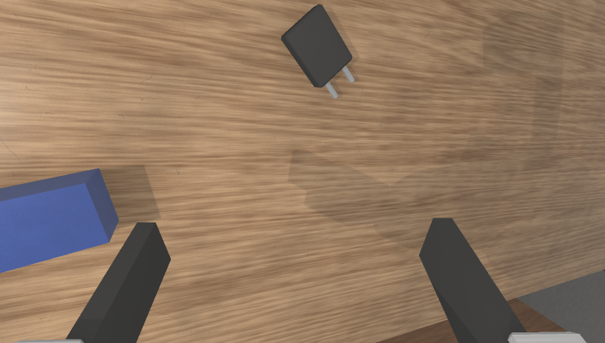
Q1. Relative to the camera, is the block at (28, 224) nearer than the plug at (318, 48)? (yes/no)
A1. yes

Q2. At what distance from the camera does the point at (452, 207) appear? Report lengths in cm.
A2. ~34 cm

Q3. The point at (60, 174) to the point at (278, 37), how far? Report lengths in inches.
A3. ~7 in

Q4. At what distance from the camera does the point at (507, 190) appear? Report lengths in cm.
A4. ~37 cm

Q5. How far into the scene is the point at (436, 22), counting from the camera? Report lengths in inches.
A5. ~10 in

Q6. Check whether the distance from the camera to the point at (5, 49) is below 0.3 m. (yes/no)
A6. yes

